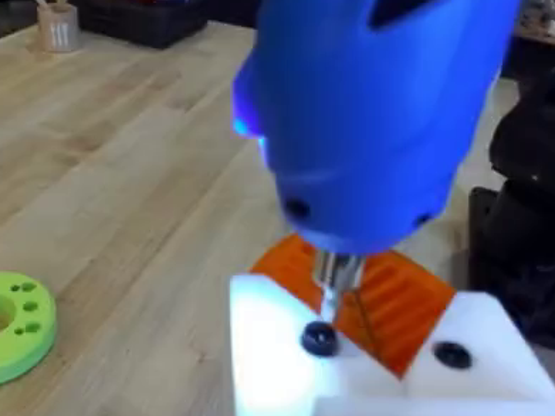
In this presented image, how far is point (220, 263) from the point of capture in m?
0.423

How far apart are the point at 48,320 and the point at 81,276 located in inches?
2.62

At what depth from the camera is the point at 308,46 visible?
0.088 metres

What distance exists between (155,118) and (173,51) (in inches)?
9.29

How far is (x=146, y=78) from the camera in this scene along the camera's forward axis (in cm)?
70.9

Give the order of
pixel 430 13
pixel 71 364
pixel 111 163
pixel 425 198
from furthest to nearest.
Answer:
1. pixel 111 163
2. pixel 71 364
3. pixel 425 198
4. pixel 430 13

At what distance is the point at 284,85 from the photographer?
0.094 metres

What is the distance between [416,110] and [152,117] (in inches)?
21.99

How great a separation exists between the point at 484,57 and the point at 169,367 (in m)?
0.290

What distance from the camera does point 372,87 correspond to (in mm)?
90

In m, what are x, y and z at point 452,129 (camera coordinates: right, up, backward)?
(0.032, 0.015, -0.102)

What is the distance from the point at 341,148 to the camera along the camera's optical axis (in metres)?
0.098

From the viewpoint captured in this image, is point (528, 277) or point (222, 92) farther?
point (222, 92)

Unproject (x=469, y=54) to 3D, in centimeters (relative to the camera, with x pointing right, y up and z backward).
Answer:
(3.2, 2.6, -9.3)

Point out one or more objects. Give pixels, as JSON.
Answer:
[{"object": "white holder", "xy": [322, 382]}]

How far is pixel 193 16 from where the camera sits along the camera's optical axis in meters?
0.852

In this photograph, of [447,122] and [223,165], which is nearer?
[447,122]

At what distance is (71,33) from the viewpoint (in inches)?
29.12
